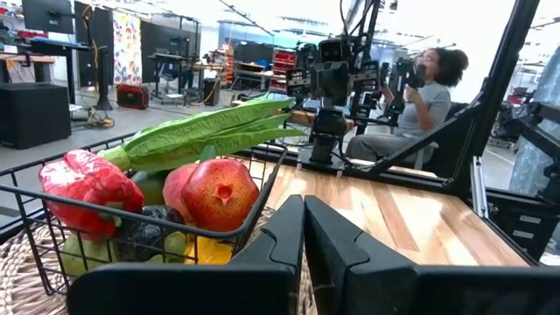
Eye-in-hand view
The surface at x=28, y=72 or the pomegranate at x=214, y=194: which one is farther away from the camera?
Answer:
My answer is the surface at x=28, y=72.
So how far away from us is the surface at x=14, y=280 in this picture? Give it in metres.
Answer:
It's about 0.292 m away.
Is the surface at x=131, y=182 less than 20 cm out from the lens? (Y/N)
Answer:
N.
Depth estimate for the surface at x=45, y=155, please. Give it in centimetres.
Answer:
It's about 251.8 cm away.
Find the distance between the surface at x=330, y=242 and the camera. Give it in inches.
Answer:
Approximately 2.7 in.
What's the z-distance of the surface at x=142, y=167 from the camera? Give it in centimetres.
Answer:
Around 34.8 cm.
